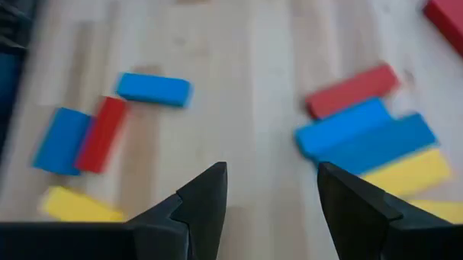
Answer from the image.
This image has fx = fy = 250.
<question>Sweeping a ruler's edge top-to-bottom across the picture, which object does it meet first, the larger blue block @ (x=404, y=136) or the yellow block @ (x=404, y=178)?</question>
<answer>the larger blue block</answer>
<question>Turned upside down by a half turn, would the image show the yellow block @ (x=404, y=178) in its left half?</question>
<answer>yes</answer>
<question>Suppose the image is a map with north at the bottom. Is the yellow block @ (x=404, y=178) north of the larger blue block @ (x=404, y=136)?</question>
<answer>yes</answer>
